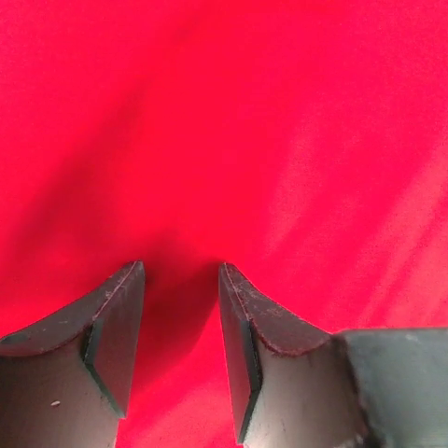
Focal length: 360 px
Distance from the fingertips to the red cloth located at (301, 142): 0.07 m.
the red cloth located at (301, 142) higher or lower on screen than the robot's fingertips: Higher.
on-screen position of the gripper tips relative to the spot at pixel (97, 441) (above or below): Above.
